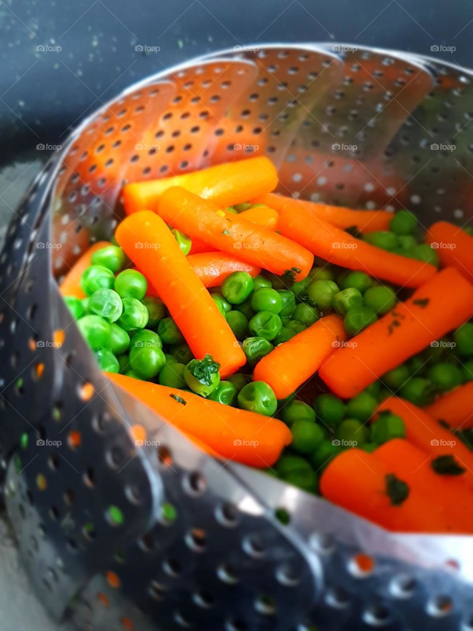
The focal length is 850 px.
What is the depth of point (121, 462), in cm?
14.8
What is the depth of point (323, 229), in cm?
22.2
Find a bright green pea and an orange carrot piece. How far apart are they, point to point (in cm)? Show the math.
Bright green pea: at (258, 398), depth ≈ 19.5 cm
Orange carrot piece: at (214, 422), depth ≈ 18.8 cm
Offset in the image plane ≈ 1.1 cm
Depth offset = 19.5 - 18.8 = 0.7 cm
Total distance = √(offset in the image plane² + depth offset²) = √(1.1² + 0.7²) = 1.3 cm
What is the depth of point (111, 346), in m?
0.20
